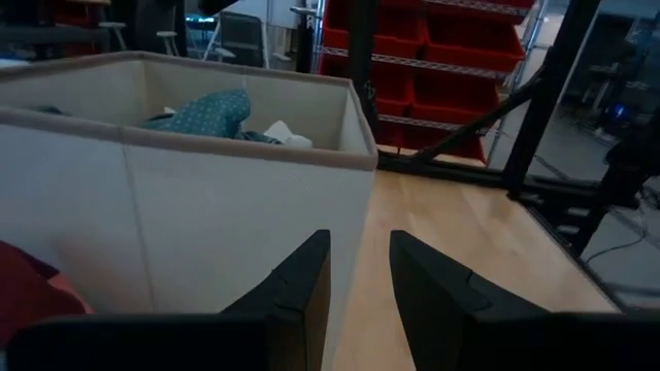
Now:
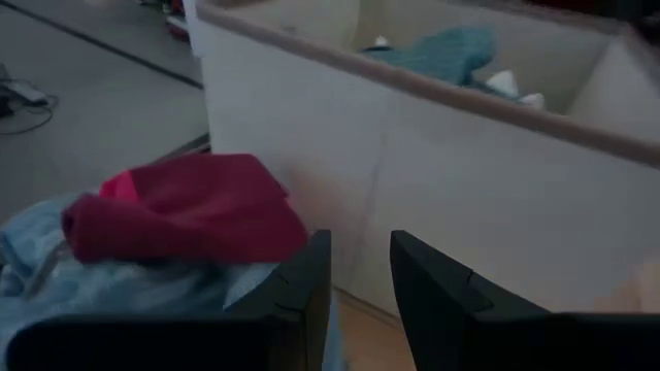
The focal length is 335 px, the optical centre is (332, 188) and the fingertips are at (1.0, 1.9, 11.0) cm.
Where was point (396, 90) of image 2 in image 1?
[123, 144]
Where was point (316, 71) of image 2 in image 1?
[44, 138]
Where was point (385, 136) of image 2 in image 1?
[132, 187]
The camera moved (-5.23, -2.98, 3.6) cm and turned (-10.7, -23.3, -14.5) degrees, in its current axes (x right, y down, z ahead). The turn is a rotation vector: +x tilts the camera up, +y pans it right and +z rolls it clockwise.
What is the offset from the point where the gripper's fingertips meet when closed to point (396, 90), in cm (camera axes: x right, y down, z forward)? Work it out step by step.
Same point in image 1: (123, 144)
Lens distortion: small
Without the rotation = (123, 144) rotated by (10.7, 23.3, 14.5) degrees = (297, 58)
Shift in x = 297 - 396 = -99 px
Pixels from centre = 297 - 332 = -35 px
Depth = (focal length * move right - pixels from centre * move ahead) / shift = (335 * (-5.23) - (-35) * 3.6) / (-99) = (-1752.05 - (-126)) / (-99) = -1626.05 / (-99) = 16.4 cm
Right of the camera = (x - centre x) * depth / focal length = (396 - 332) * 16.4 / 335 = 3.1 cm
Down from the camera = (y - centre y) * depth / focal length = (90 - 188) * 16.4 / 335 = -4.8 cm
Offset = (right, down, depth) - fingertips = (3.1, -4.8, 16.4) - (1.0, 1.9, 11.0) = (2.1, -6.7, 5.4) cm
Would closing now pinch that exact spot? no
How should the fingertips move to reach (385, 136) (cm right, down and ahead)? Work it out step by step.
Same point in image 1: (132, 187)
Lens distortion: small
Without the rotation = (132, 187) rotated by (10.7, 23.3, 14.5) degrees = (297, 99)
Shift in x = 297 - 385 = -88 px
Pixels from centre = 297 - 332 = -35 px
Depth = (focal length * move right - pixels from centre * move ahead) / shift = (335 * (-5.23) - (-35) * 3.6) / (-88) = (-1752.05 - (-126)) / (-88) = -1626.05 / (-88) = 18.5 cm
Right of the camera = (x - centre x) * depth / focal length = (385 - 332) * 18.5 / 335 = 2.9 cm
Down from the camera = (y - centre y) * depth / focal length = (136 - 188) * 18.5 / 335 = -2.9 cm
Offset = (right, down, depth) - fingertips = (2.9, -2.9, 18.5) - (1.0, 1.9, 11.0) = (1.9, -4.8, 7.5) cm
Would closing now pinch that exact spot? no
